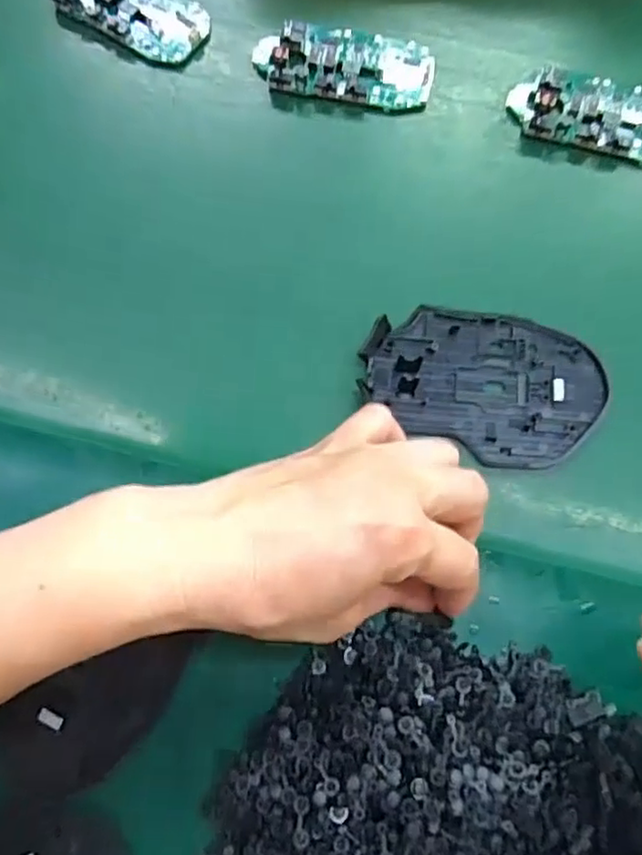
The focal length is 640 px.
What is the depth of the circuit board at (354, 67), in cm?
35.0
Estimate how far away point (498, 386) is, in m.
0.299
